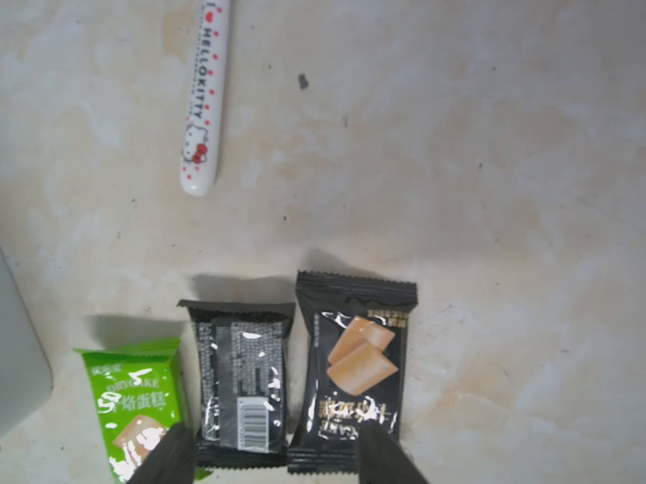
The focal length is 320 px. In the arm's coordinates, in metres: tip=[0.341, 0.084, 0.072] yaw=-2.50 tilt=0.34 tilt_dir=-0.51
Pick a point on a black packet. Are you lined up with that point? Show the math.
Black packet: at (357, 360)
Spot straight below the gripper: (297, 332)
Gap right in the picture ≈ 0.027 m
Gap up in the picture ≈ -0.004 m
Picture right, in the arm's axes = (cos(yaw), sin(yaw)) = (cos(-2.50), sin(-2.50)) = (-0.801, -0.598)
Picture up, in the arm's axes = (-sin(yaw), cos(yaw)) = (0.598, -0.801)
Move = gap right × picture right + gap up × picture up = 0.027 × (-0.801, -0.598) + (-0.004) × (0.598, -0.801) = (-0.024, -0.013) m
Goal = tip + move = (0.341, 0.084) + (-0.024, -0.013) = (0.317, 0.071) m
Length of the move = √((-0.024)² + (-0.013)²) = 0.027 m
Lined up (within 0.02 m)? 0.027 ≥ 0.02, so no
